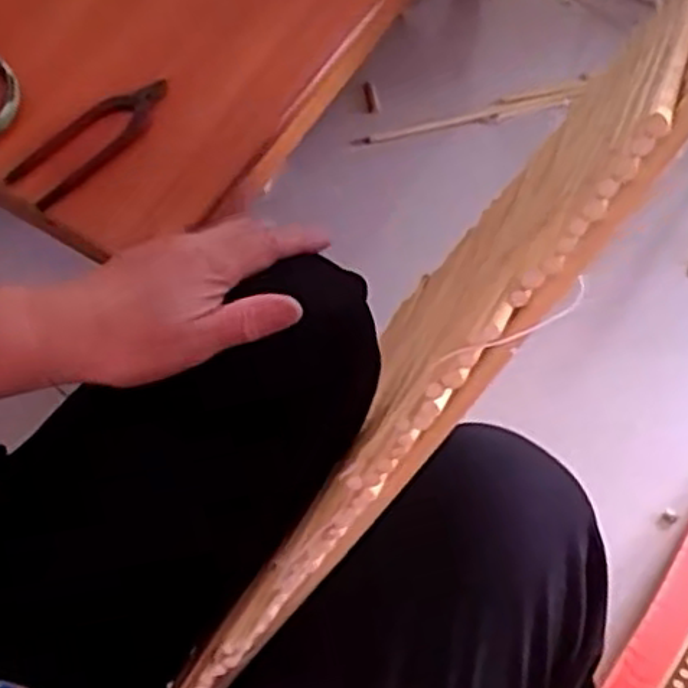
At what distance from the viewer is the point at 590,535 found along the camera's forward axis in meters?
0.39

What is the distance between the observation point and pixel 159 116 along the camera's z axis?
780 mm

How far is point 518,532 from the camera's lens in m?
0.38

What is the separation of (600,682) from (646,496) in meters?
0.19

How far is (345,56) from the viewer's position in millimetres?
844

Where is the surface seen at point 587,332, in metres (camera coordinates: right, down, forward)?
(0.275, -0.012, 0.982)

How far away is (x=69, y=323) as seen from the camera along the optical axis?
416 millimetres

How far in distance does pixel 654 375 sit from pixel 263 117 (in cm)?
49.8

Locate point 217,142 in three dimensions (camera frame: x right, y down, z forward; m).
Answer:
(-0.109, -0.174, 0.777)

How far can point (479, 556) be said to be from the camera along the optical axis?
37.7 centimetres

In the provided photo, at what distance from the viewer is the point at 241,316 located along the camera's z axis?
1.436 ft

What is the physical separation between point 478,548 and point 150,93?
0.55 m

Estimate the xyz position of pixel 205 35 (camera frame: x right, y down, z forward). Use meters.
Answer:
(-0.123, -0.275, 0.809)

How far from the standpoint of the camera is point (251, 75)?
2.616ft

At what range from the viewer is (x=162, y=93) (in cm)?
78.4
